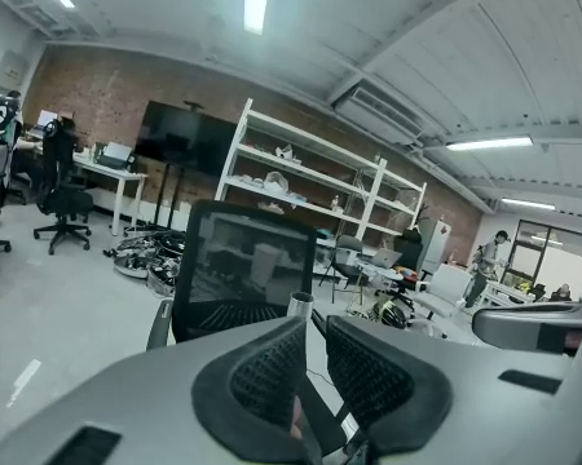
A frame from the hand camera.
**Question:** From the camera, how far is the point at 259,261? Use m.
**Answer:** It's roughly 0.740m from the lens.

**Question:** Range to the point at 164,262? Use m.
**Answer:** Maybe 1.814m.

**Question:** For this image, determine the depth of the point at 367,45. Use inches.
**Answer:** Around 63.7in.

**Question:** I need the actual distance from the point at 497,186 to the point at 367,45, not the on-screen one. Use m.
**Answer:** About 4.419m apart.

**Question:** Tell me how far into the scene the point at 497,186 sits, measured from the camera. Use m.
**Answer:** Around 3.073m.

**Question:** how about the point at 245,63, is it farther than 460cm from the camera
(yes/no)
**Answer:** No

